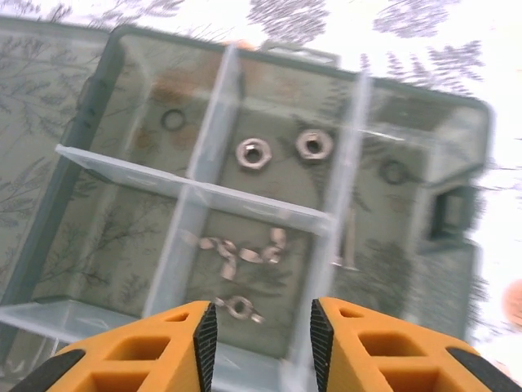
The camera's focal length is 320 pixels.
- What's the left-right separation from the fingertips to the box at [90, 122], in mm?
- left 90 millimetres
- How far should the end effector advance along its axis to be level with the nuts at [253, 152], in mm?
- 121 millimetres
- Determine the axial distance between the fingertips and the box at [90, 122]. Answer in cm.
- 9.6 centimetres
